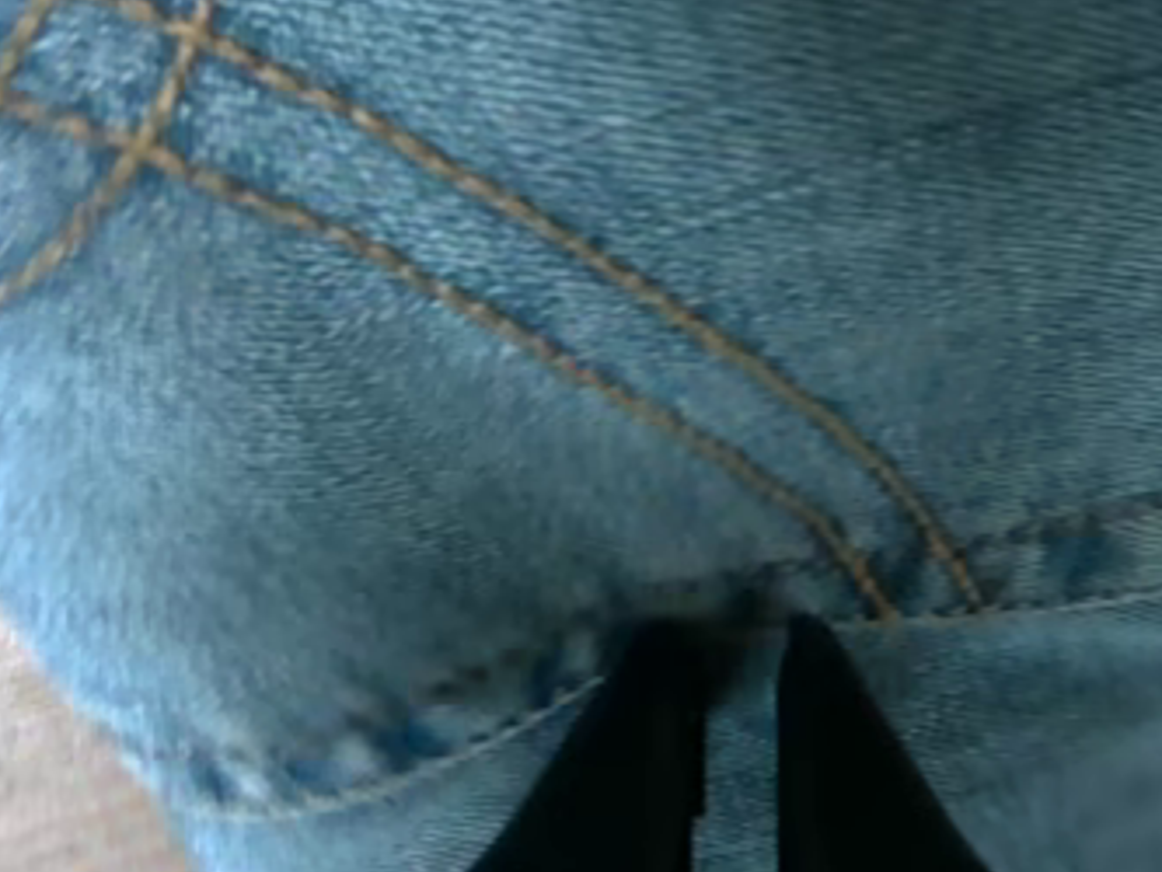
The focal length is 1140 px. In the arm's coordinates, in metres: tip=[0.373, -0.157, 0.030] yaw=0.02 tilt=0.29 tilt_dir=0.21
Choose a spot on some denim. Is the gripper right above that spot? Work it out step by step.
Denim: pixel (539, 144)
Where the gripper would land: (663, 494)
Gap right in the picture ≈ -0.010 m
Gap up in the picture ≈ 0.039 m
Picture right, in the arm's axes = (cos(yaw), sin(yaw)) = (cos(0.02), sin(0.02)) = (1.000, 0.020)
Picture up, in the arm's axes = (-sin(yaw), cos(yaw)) = (-0.020, 1.000)
Move = gap right · picture right + gap up · picture up = -0.010 · (1.000, 0.020) + 0.039 · (-0.020, 1.000) = (-0.011, 0.039) m
Goal = tip + move = (0.373, -0.157) + (-0.011, 0.039) = (0.362, -0.118) m
Length of the move = √((-0.011)² + 0.039²) = 0.041 m
Lined up (within 0.02 m)? 0.041 ≥ 0.02, so no
